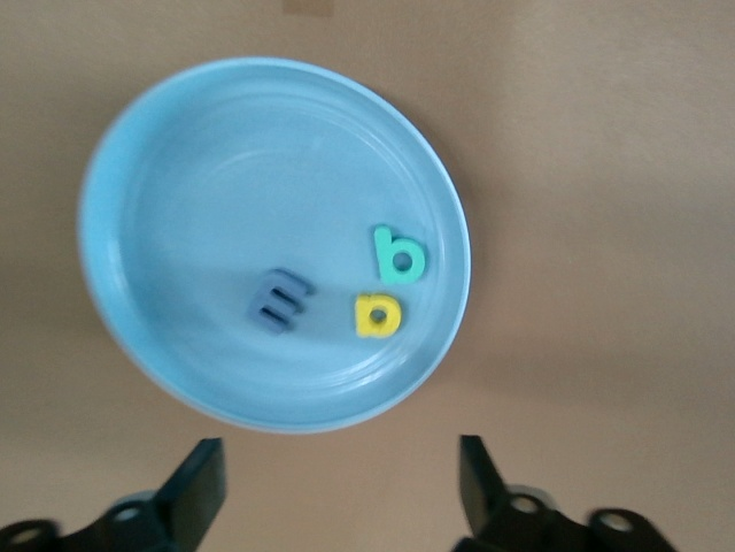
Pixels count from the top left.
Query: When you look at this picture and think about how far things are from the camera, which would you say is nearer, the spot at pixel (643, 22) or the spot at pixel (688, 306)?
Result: The spot at pixel (643, 22), I think.
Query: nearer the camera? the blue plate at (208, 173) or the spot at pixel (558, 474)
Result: It looks like the blue plate at (208, 173) is nearer.
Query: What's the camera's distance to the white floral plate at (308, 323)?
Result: I don't see a white floral plate.
